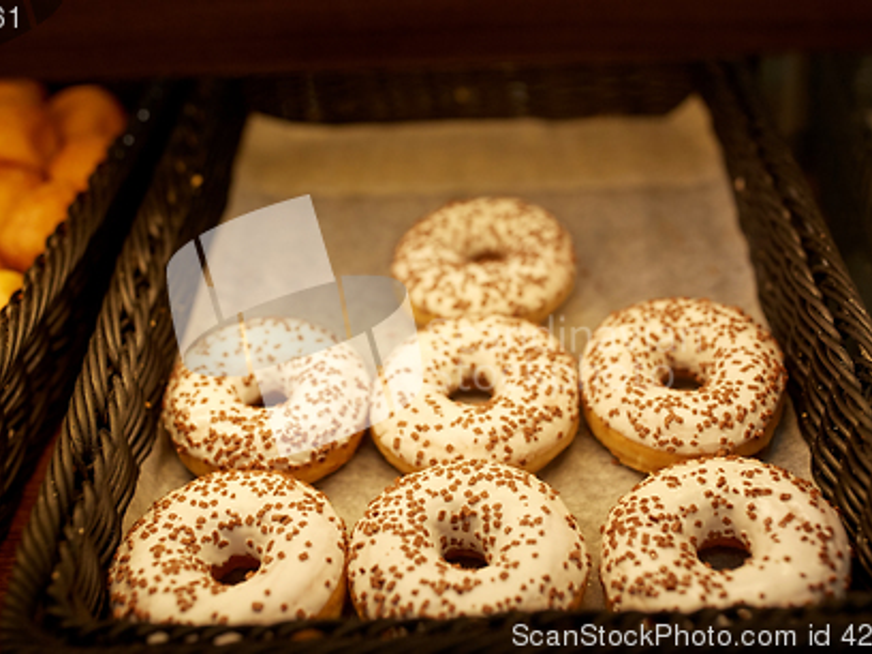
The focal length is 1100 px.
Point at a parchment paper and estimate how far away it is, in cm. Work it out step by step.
Position in the image: (561, 169)
Edges: (227, 214), (746, 253)
Span in pixels = √((746 - 227)² + (253 - 214)²) = 520 px
True span ≈ 28.4 cm
Depth = focal length · true span / span in pixels = 1100 · 28.4 / 520 = 60.1 cm
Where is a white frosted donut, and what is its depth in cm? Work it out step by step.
Position in the image: (725, 518)
Edges: (603, 543), (845, 535)
Span in pixels = √((845 - 603)² + (543 - 535)²) = 242 px
True span ≈ 8.8 cm
Depth = focal length · true span / span in pixels = 1100 · 8.8 / 242 = 40.0 cm
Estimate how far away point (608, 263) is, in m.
0.561
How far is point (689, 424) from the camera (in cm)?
44.4
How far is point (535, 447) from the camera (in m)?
0.450
